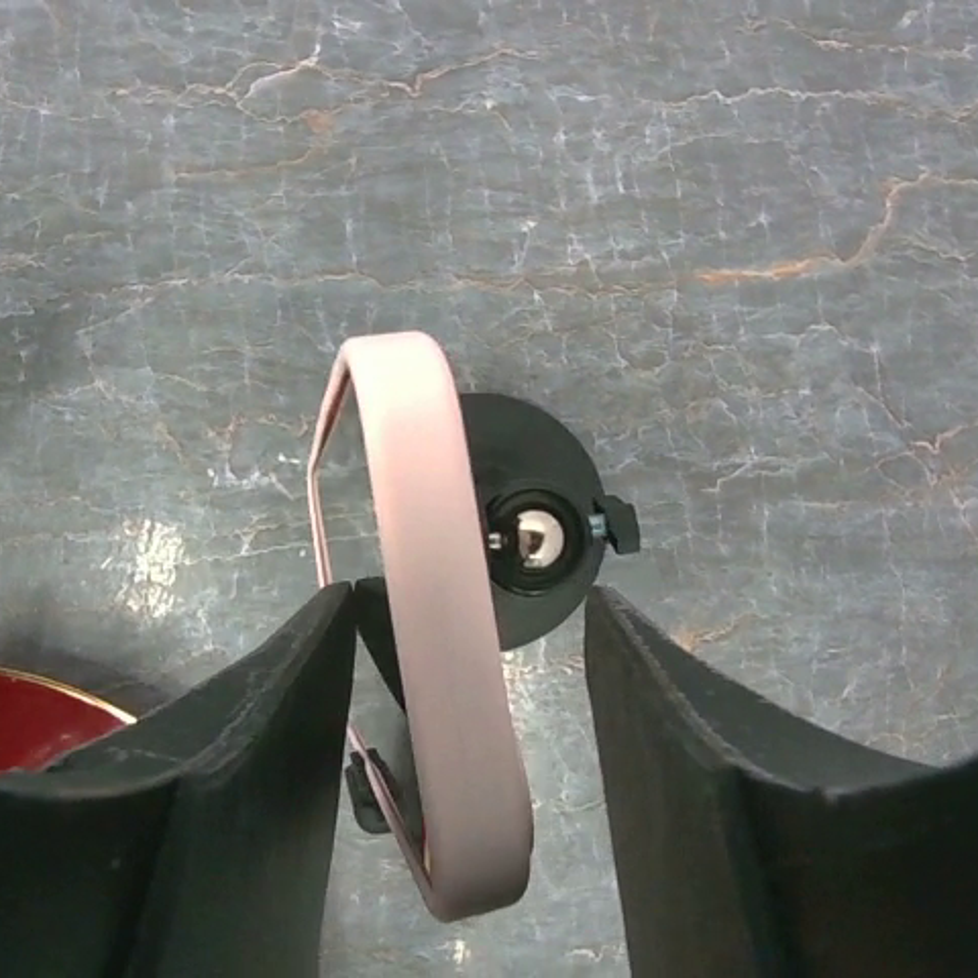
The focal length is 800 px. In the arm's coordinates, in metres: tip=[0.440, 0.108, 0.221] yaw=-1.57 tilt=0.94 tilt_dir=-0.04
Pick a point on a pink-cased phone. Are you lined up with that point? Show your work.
Pink-cased phone: at (437, 612)
Where the gripper would land if lowered straight down: (473, 601)
Offset right in the image ≈ -0.007 m
Offset up in the image ≈ 0.001 m
Image right, in the arm's axes = (cos(yaw), sin(yaw)) = (cos(-1.57), sin(-1.57)) = (0.001, -1.000)
Image up, in the arm's axes = (-sin(yaw), cos(yaw)) = (1.000, 0.001)
Move = offset right × image right + offset up × image up = -0.007 × (0.001, -1.000) + 0.001 × (1.000, 0.001) = (0.001, 0.007) m
New position = tip + move = (0.440, 0.108) + (0.001, 0.007) = (0.441, 0.115) m
Length of the move = √(0.001² + 0.007²) = 0.007 m
Lined up (within 0.02 m)? 0.007 < 0.02, so yes
